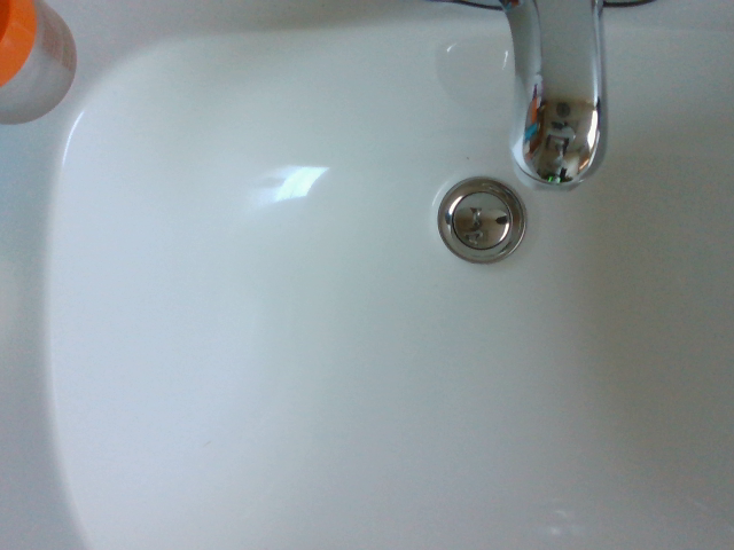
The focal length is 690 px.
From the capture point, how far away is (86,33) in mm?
307

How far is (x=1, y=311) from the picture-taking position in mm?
320

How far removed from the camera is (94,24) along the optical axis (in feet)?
1.007
